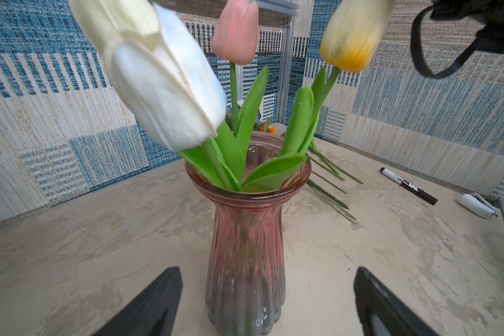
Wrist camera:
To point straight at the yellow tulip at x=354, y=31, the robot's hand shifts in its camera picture up.
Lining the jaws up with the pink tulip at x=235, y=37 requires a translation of 2.4 cm left and 10.4 cm up.
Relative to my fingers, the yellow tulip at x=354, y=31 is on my right.
